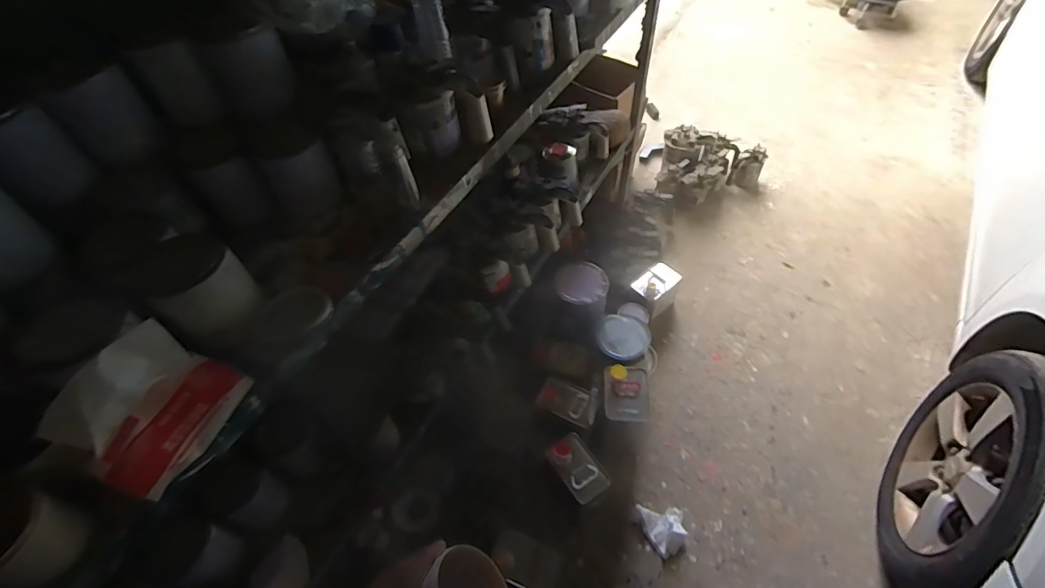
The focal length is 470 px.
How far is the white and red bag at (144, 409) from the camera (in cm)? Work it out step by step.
Opposite edges: (184, 348), (97, 477)
Real span ≈ 16.9 cm
Span in pixels = √((184 − 97)² + (477 − 348)²) = 156 px
Depth = focal length × real span ÷ span in pixels = 470 × 16.9 ÷ 156 = 50.9 cm
